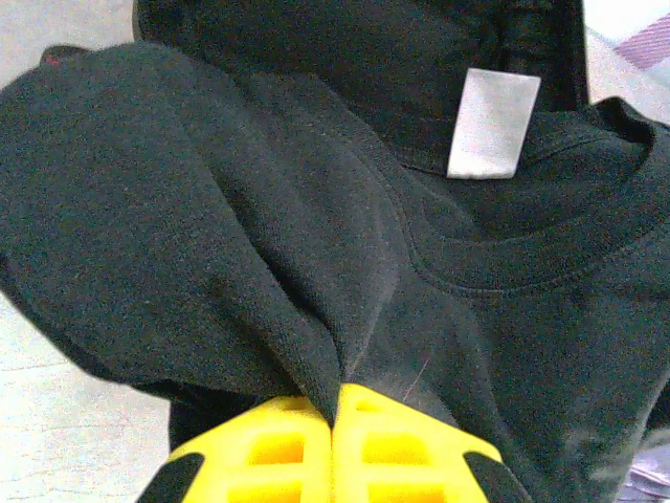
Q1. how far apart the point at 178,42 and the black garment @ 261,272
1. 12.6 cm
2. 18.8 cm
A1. 2.

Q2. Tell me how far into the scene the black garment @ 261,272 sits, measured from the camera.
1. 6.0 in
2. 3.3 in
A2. 2.

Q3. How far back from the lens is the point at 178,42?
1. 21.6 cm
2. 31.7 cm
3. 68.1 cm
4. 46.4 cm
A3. 1.

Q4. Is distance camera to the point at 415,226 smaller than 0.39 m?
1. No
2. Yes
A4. 2.

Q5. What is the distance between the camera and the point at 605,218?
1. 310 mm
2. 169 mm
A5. 2.

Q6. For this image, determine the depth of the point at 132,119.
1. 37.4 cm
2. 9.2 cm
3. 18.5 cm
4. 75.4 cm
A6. 2.

